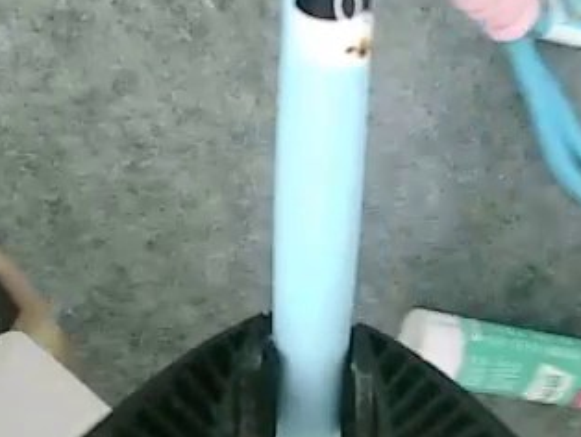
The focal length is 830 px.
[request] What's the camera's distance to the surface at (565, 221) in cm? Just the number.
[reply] 22.7
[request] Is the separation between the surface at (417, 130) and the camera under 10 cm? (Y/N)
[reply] N
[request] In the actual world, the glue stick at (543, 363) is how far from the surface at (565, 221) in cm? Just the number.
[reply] 4.0
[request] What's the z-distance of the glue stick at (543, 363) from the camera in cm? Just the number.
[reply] 21.9
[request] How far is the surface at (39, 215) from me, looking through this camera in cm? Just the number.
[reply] 21.2
